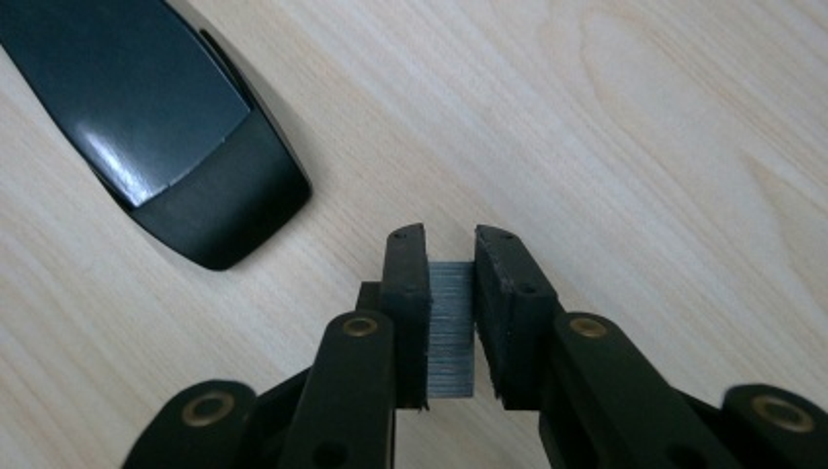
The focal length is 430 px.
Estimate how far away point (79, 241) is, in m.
0.133
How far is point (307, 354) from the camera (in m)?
0.129
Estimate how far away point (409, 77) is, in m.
0.138
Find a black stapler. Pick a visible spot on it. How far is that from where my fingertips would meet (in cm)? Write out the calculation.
Where the fingertips would meet: at (447, 258), depth ≈ 11.2 cm
Black stapler: at (145, 92), depth ≈ 12.1 cm
Ahead = object depth - fingertip depth = 12.1 - 11.2 = 0.9 cm
Right of the fingertips ≈ -8.6 cm
Down from the fingertips ≈ -4.7 cm
Total distance = √(ahead² + right² + down²) = √(0.9² + (-8.6)² + (-4.7)²) = 9.8 cm
